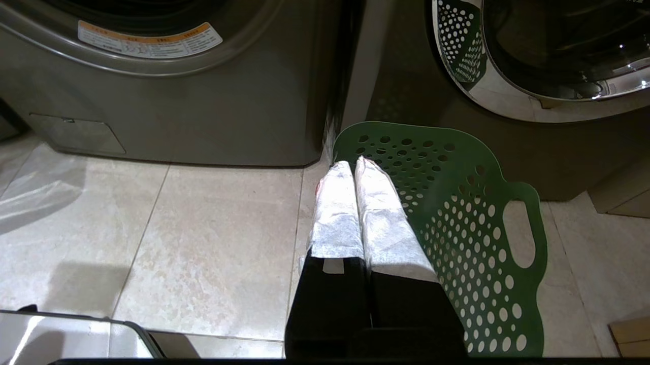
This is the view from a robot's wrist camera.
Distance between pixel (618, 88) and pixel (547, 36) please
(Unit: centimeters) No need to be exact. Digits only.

17

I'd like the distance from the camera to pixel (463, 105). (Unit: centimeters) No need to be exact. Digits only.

58

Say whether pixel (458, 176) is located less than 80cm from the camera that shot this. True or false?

True

